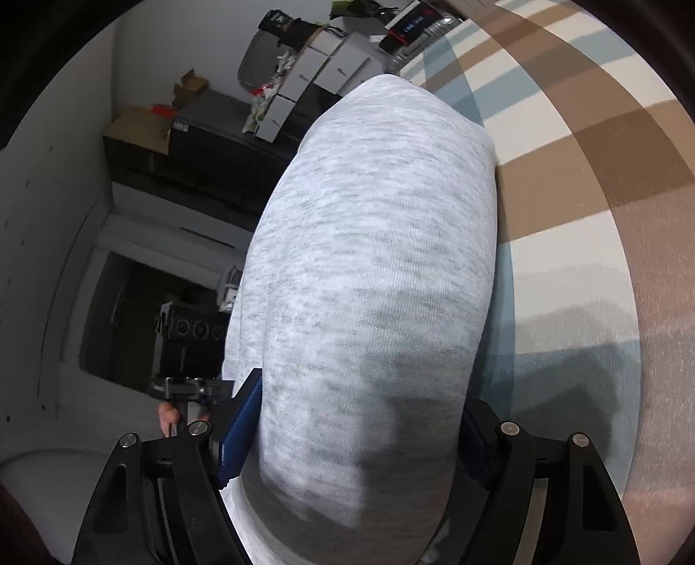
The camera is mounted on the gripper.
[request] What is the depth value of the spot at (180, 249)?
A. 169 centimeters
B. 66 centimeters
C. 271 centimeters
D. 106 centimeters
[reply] C
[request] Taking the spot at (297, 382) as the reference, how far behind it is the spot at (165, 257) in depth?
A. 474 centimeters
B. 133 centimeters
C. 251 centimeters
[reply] C
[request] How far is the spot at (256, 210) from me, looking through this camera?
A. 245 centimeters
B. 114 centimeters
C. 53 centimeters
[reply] A
